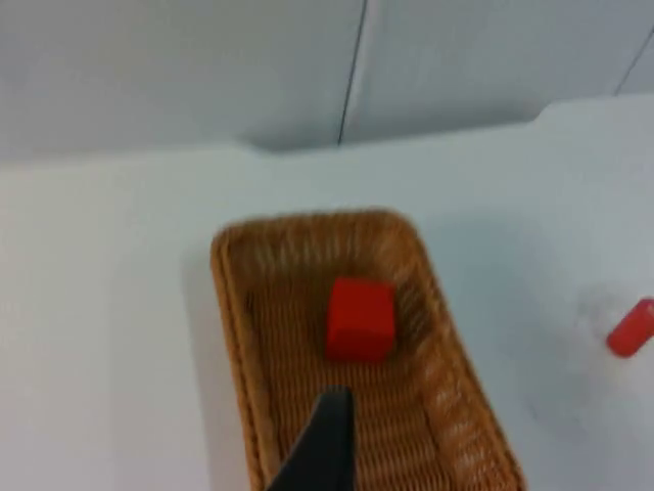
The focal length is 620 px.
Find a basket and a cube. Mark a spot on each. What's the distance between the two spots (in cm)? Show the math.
Basket: pixel (427, 432), depth ≈ 50.8 cm
Cube: pixel (360, 317), depth ≈ 49.9 cm
Offset in the image plane ≈ 10.8 cm
Depth offset = 50.8 - 49.9 = 0.9 cm
Distance = √(offset in the image plane² + depth offset²) = √(10.8² + 0.9²) = 10.8 cm
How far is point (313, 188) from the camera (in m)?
0.678
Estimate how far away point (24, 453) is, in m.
0.470
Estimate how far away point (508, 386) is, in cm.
56.0
